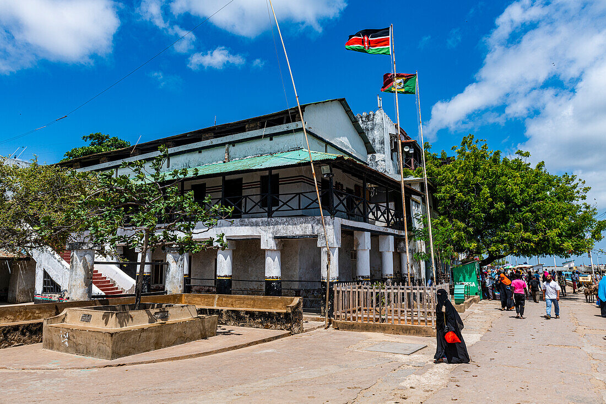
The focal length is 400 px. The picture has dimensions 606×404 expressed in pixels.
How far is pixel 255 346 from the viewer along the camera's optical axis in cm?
993

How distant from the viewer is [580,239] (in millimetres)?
24328

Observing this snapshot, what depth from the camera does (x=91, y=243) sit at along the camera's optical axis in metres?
13.9

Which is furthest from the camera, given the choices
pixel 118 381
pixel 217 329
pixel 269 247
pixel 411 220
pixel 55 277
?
pixel 411 220

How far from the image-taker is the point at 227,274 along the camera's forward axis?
53.2ft

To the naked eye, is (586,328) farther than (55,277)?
No

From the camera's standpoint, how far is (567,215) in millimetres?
24250

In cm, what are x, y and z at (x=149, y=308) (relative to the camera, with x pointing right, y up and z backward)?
(-416, -288, -1073)

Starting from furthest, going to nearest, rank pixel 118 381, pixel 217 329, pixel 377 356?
pixel 217 329 → pixel 377 356 → pixel 118 381

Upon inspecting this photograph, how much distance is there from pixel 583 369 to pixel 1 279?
26837 millimetres

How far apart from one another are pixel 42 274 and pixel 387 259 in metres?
16.8

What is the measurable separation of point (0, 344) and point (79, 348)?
7.70ft

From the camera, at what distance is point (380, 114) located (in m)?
30.4

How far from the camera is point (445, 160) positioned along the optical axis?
1203 inches

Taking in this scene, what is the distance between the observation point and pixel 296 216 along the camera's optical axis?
15.0 m

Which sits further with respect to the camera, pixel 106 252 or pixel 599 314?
pixel 599 314

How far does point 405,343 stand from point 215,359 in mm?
4795

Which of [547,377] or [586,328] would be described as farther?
[586,328]

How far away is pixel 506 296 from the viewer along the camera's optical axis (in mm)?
18125

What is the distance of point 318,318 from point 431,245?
560 cm

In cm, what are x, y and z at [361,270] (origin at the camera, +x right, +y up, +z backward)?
(230, -273, -1572)

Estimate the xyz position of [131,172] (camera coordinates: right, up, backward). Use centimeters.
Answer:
(-1036, 180, -2394)

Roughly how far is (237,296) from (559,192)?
22.3 m
